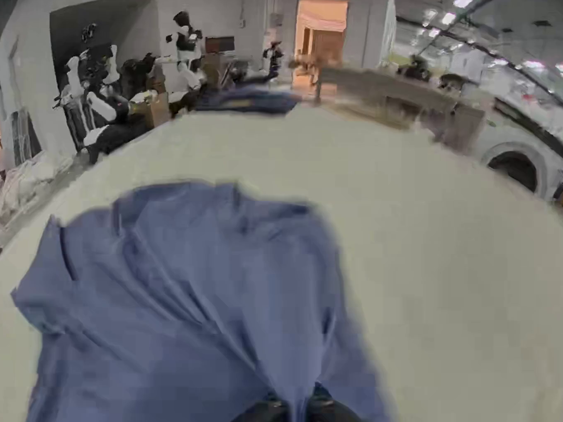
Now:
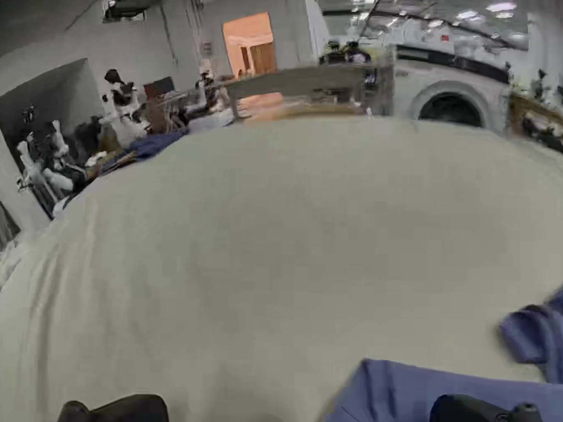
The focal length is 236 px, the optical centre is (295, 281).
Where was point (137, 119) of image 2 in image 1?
[195, 68]
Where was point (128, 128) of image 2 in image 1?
[182, 75]
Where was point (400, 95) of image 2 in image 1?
[481, 141]
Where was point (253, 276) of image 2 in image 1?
[492, 292]
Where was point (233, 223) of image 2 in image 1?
[456, 241]
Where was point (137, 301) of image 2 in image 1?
[417, 288]
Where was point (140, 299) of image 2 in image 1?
[420, 287]
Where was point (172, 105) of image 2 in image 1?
[233, 65]
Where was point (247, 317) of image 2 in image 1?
[501, 320]
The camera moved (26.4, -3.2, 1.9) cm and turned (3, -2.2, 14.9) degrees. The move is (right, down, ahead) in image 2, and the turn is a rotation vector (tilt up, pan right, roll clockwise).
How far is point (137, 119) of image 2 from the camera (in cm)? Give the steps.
Match in image 1: (195, 68)
Lens distortion: too large to triangulate
Depth ≈ 223.4 cm
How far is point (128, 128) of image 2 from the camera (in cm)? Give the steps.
Match in image 1: (182, 75)
Lens distortion: too large to triangulate
Depth ≈ 224.4 cm
